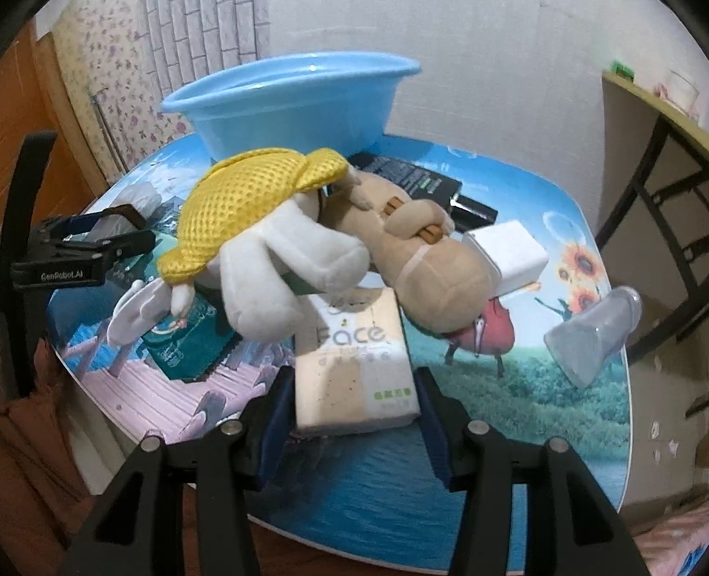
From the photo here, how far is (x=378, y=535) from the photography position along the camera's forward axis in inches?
3.26

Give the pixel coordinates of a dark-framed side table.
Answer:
[649, 154]

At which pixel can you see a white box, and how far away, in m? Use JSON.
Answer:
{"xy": [511, 254], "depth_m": 0.144}

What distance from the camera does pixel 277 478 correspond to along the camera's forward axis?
0.098 meters

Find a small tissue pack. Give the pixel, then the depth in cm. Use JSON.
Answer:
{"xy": [353, 366], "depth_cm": 10.9}

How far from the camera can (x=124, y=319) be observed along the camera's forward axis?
0.118m

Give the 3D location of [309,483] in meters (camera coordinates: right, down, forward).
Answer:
(-0.019, 0.081, 0.098)

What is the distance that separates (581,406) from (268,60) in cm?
47.7

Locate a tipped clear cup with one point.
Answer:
[594, 338]

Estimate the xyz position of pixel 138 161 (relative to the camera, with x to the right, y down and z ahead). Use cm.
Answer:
(-119.3, -71.4, 112.7)

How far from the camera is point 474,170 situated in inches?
10.04

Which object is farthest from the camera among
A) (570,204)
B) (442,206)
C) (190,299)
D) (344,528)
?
(570,204)

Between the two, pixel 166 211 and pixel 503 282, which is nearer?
pixel 503 282

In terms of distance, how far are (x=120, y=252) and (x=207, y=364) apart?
0.116 m

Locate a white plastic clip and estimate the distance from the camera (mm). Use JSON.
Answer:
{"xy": [134, 310], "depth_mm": 122}

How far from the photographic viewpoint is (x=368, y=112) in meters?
0.205

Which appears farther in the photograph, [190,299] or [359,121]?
[359,121]

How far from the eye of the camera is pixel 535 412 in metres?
0.112

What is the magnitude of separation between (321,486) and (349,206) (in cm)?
13.2

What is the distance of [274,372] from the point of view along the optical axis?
129 millimetres

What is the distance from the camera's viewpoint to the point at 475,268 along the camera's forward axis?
0.114 metres

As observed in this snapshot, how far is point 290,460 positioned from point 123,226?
0.221m

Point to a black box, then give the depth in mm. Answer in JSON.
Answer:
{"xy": [413, 180], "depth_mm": 191}
